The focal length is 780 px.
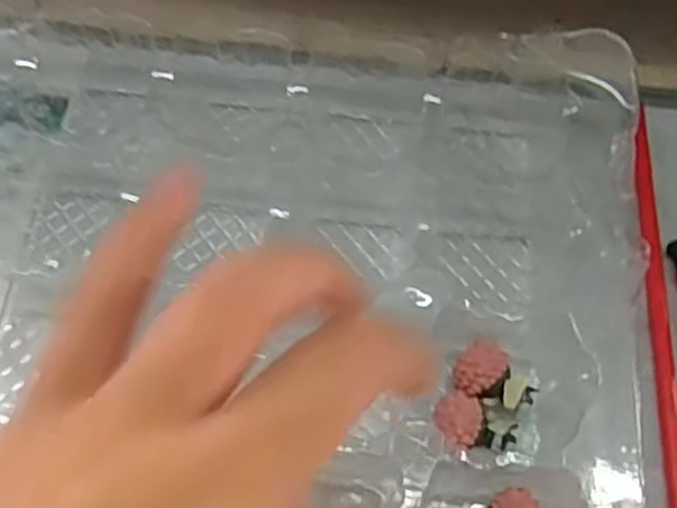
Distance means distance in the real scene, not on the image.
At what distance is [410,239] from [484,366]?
62mm

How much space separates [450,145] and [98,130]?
0.14 metres

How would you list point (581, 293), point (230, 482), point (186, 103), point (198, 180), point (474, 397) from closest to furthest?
point (230, 482) < point (198, 180) < point (474, 397) < point (581, 293) < point (186, 103)

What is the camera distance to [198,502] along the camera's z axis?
11.8cm

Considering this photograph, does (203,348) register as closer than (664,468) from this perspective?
Yes

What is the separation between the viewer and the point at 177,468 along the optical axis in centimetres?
12.1

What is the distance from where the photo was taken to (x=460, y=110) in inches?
12.72

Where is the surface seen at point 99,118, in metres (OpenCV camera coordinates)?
(-0.096, -0.054, 0.317)

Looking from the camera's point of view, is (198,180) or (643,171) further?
(643,171)

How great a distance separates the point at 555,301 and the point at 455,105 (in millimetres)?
94

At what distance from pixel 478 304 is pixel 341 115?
3.81 inches

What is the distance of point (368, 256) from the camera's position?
29.1cm

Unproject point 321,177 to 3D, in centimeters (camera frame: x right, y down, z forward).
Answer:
(-0.6, -3.0, 30.4)

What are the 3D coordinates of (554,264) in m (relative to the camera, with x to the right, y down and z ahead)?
(0.081, 0.004, 0.291)

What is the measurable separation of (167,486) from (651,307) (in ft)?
0.71

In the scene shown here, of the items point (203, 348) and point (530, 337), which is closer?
point (203, 348)

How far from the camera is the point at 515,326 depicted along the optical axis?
0.913ft

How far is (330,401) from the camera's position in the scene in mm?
132

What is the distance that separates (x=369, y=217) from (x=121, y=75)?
4.41 inches

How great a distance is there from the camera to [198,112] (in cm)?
31.4

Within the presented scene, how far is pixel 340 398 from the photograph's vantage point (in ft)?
0.44

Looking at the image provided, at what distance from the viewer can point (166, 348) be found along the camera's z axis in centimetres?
12.8

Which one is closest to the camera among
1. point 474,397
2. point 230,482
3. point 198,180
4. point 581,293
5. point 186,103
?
point 230,482
